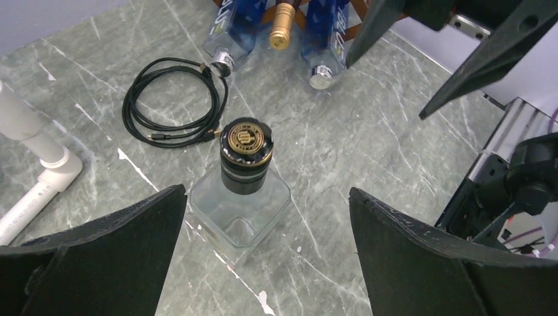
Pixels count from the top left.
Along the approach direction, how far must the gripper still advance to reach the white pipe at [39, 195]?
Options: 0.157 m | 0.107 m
0.107 m
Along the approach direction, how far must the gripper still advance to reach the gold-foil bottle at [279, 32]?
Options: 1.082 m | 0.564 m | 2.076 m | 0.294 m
0.294 m
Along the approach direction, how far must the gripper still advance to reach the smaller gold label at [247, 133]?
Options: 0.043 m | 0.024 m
0.024 m
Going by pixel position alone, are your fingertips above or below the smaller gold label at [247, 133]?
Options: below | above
below
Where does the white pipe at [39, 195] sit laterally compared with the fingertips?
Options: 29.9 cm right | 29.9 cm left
29.9 cm left
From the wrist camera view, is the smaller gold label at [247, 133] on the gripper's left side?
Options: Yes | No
Yes
